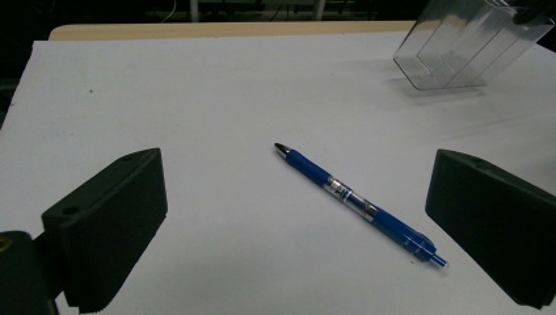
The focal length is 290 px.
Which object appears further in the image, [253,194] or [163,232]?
[253,194]

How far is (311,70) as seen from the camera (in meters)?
0.352

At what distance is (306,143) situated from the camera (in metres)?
0.259

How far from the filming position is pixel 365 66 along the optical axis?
1.239 feet

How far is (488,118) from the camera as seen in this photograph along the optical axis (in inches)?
13.05

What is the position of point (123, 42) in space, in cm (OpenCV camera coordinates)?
(-18.6, -13.9, 34.1)

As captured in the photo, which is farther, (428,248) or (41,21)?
(41,21)

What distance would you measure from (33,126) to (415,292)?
311 millimetres

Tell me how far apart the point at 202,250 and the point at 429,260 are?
0.152 meters

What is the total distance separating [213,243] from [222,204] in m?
0.031

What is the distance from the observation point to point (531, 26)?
282 millimetres

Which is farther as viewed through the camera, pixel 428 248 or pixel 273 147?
pixel 273 147

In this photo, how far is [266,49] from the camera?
374 millimetres

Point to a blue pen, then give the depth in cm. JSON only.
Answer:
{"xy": [357, 201], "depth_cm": 21.0}

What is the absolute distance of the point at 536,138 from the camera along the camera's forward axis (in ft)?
1.040

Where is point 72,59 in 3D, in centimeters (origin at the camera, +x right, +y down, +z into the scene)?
(-22.0, -10.5, 30.2)

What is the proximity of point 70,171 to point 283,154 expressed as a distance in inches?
6.32

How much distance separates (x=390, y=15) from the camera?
4.348 ft
